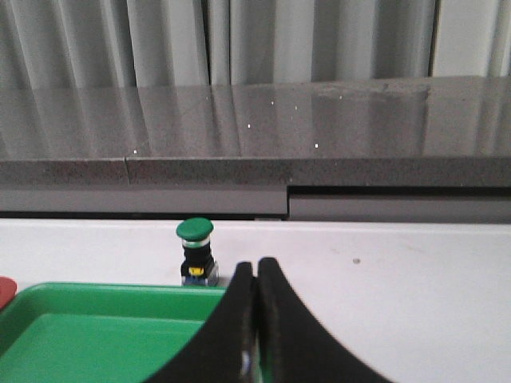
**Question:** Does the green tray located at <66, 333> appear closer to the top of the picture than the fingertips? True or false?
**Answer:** False.

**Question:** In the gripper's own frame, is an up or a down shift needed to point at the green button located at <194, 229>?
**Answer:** You'd move down.

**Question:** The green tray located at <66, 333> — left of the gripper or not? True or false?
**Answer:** true

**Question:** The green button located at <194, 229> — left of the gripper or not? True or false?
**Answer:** true

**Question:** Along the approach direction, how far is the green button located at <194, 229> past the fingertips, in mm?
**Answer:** Something like 259 millimetres.

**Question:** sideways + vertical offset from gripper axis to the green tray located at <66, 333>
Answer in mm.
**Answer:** Shift 182 millimetres to the left and 197 millimetres down.

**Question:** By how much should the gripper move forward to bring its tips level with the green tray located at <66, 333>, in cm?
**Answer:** Around 20.5 centimetres to go.

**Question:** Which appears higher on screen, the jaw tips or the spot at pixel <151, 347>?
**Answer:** The jaw tips are higher in the photo.

